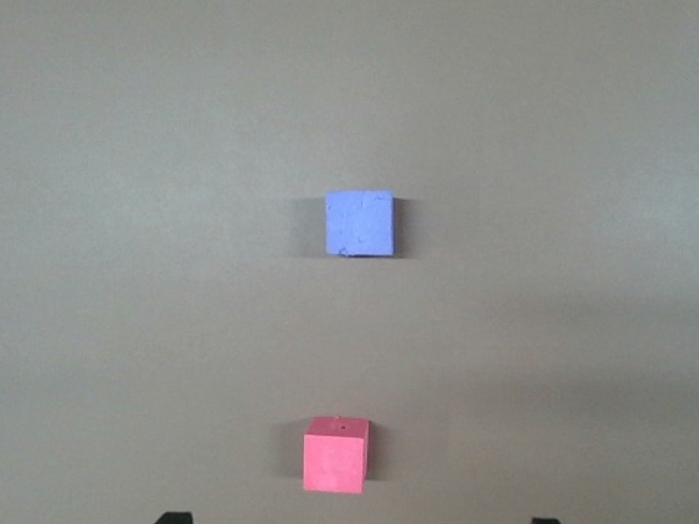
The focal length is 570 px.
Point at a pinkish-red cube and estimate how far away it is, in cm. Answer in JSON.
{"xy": [337, 455], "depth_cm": 56.8}
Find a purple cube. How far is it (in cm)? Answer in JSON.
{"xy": [363, 222], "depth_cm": 53.2}
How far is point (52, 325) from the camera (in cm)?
61.3
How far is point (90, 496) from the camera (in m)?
0.642
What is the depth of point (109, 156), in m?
0.584
